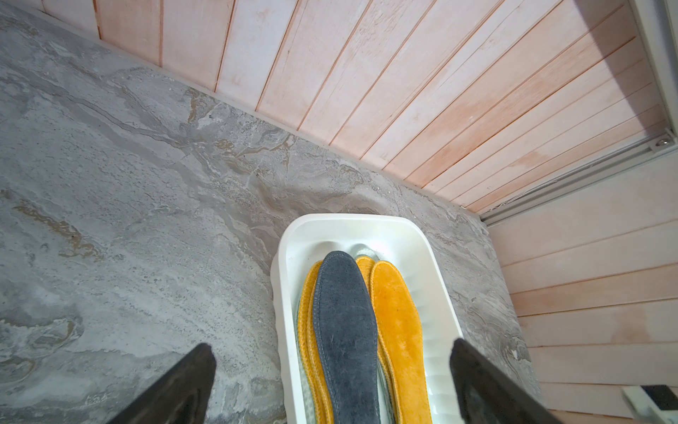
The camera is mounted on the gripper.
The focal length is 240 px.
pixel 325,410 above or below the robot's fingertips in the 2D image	below
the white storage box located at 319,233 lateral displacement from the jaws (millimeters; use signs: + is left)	18
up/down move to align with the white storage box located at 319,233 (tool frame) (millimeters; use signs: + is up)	-64
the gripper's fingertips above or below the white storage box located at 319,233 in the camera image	below
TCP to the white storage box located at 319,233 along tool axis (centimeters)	19.5
